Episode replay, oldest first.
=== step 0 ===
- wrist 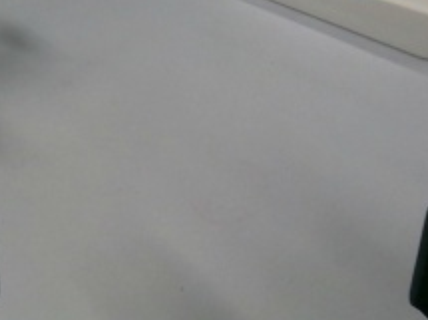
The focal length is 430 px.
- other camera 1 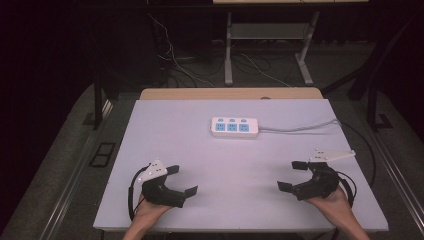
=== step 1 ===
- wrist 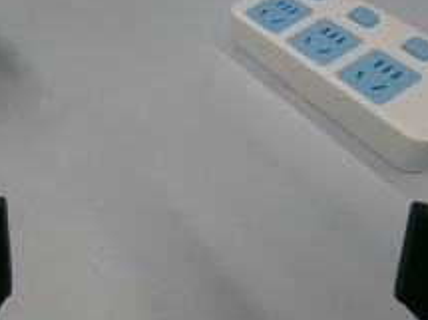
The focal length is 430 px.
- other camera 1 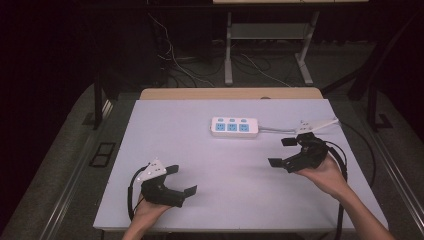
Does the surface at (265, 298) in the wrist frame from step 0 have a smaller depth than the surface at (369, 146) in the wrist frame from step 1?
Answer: yep
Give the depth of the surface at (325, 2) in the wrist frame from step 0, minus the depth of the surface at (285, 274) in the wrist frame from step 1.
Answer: 6.5 cm
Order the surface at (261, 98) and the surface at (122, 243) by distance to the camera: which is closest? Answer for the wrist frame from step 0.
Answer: the surface at (122, 243)
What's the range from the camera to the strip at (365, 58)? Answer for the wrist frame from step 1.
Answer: 27.1 cm
